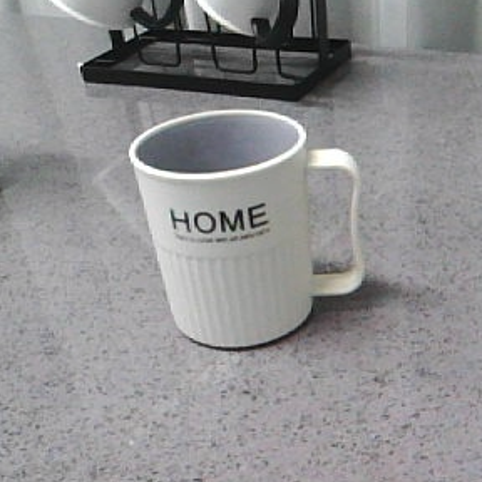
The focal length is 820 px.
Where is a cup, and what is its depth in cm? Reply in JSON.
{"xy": [203, 154], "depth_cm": 40.7}
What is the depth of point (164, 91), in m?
0.750
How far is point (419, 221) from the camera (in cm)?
50.3
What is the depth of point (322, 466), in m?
0.336
